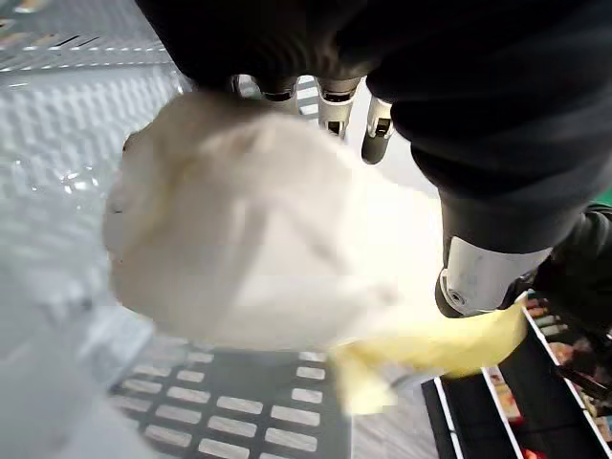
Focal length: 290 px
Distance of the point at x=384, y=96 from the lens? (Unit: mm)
63 mm
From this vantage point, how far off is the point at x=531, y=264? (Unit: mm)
80 mm
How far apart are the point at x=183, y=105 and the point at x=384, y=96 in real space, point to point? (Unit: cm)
6.6 cm
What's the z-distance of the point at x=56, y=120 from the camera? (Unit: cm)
22.5 cm
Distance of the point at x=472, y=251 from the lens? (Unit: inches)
3.2 in
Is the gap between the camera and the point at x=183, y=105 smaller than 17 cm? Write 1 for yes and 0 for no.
1
